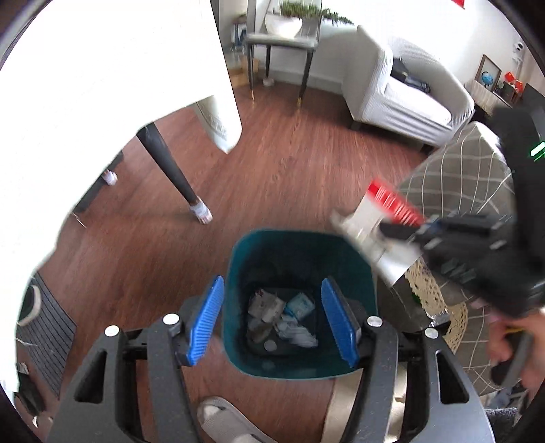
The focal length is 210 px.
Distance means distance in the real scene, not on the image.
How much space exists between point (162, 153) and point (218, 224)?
12.47 inches

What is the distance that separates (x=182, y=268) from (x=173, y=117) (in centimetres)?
93.0

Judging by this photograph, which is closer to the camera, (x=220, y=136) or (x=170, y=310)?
(x=220, y=136)

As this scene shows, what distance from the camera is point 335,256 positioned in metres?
0.374

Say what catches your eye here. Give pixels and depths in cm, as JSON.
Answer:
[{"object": "light-blue packet", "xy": [300, 305], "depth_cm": 52.0}]

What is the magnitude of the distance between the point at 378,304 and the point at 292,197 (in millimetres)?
460

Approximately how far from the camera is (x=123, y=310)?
476 mm

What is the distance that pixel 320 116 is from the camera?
1079mm

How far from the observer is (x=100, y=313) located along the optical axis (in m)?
0.453

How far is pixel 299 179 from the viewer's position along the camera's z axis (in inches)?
31.01

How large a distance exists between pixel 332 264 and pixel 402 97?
921 millimetres

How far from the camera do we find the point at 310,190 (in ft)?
2.498

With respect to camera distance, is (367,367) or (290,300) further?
(290,300)

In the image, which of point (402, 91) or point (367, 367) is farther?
point (402, 91)

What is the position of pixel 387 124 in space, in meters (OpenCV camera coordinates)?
(0.611, -0.534, 0.885)

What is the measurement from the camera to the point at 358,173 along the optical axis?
0.842 meters

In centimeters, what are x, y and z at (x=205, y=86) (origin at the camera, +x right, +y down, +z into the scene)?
(-9.7, -20.9, 25.1)

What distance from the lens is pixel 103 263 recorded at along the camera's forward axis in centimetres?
54.0
